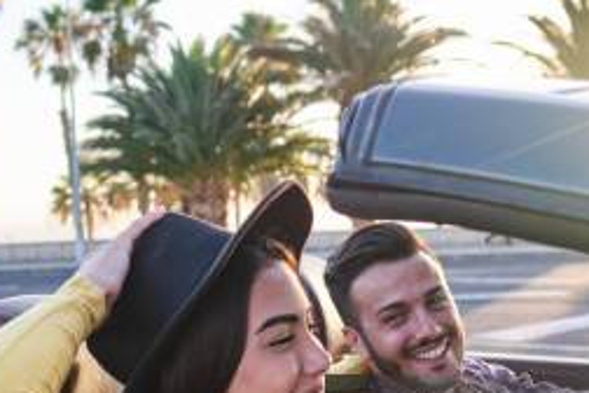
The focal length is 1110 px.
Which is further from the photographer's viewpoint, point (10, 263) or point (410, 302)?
point (10, 263)

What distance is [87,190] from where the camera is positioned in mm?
38869

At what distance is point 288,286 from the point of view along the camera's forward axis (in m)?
1.84

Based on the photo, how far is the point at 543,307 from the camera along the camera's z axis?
1425 centimetres

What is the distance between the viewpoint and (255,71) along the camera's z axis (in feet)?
85.2

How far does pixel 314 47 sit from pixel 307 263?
2400cm

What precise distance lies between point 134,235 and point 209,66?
76.5 feet

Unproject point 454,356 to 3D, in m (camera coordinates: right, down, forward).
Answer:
(0.35, 0.35, 2.46)

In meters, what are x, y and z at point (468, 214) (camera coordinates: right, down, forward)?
(0.19, 0.02, 1.28)

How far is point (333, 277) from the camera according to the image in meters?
2.47

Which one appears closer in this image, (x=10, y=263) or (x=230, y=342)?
(x=230, y=342)

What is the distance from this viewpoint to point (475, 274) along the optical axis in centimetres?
1940

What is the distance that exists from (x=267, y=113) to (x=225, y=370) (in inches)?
933

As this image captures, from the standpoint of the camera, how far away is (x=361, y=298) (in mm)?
2413

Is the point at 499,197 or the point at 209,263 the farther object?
the point at 209,263

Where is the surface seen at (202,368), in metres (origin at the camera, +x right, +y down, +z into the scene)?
(-0.15, 0.27, 1.76)

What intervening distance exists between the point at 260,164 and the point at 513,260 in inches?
237

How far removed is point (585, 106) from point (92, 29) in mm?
41484

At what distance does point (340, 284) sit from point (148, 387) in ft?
2.60

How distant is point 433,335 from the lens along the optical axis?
2396 millimetres

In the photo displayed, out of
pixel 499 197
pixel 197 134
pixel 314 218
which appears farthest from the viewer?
pixel 197 134

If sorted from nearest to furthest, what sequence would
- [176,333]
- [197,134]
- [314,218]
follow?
1. [176,333]
2. [314,218]
3. [197,134]

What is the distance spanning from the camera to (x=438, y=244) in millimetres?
23155
